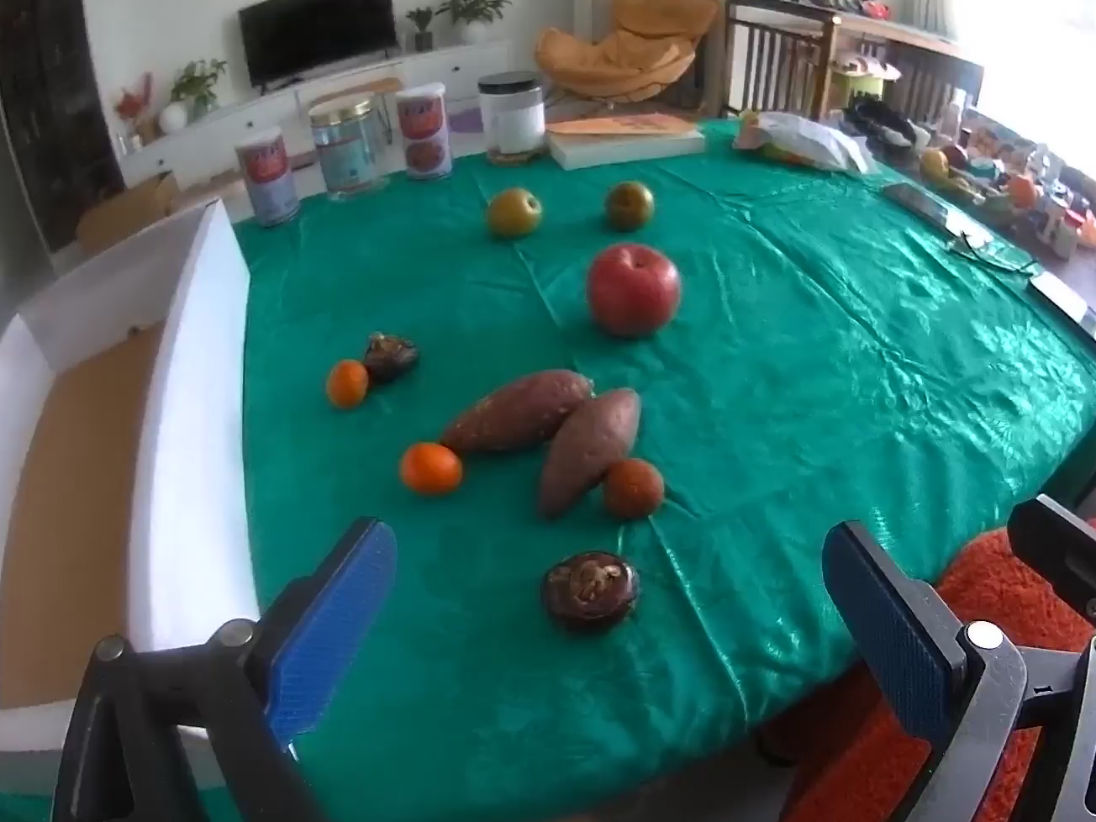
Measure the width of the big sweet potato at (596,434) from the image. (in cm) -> Measured across, the big sweet potato at (596,434) comes to 3 cm.
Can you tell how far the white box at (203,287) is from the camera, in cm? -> Seen from the camera, the white box at (203,287) lies at a depth of 29 cm.
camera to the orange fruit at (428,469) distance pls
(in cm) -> The depth of the orange fruit at (428,469) is 27 cm.
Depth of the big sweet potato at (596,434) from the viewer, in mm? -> Along the camera's viewing axis, the big sweet potato at (596,434) is 272 mm out.
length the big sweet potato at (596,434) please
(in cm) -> Judging from the image, the big sweet potato at (596,434) is about 8 cm long.
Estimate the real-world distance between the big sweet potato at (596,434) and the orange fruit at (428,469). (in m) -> Measured in 3D, the distance from the big sweet potato at (596,434) to the orange fruit at (428,469) is 0.09 m.
